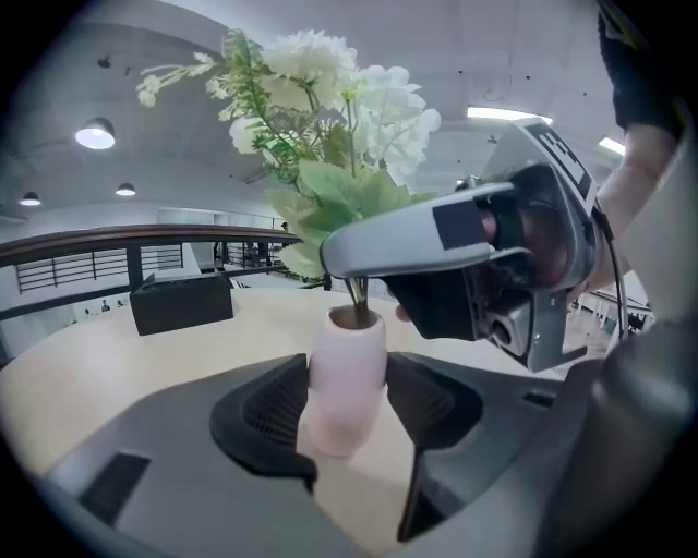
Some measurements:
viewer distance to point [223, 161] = 304.3 cm
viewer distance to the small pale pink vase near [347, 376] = 8.1 cm
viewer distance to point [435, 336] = 12.1 cm
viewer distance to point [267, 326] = 31.0 cm
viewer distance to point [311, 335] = 29.6 cm
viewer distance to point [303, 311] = 40.3 cm
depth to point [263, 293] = 50.6 cm
